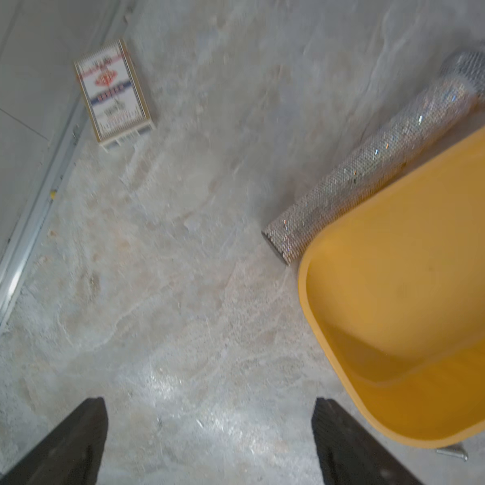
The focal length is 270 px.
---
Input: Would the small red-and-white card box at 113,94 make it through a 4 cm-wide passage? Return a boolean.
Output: False
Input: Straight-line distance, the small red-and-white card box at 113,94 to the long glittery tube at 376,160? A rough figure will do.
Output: 25 cm
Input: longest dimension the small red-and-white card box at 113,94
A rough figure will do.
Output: 9 cm
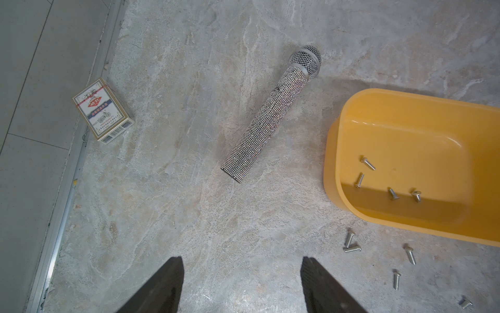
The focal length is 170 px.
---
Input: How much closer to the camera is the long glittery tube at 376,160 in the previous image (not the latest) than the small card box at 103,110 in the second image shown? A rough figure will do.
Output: 5 cm
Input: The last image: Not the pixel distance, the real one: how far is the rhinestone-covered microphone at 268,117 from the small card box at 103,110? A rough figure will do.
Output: 26 cm
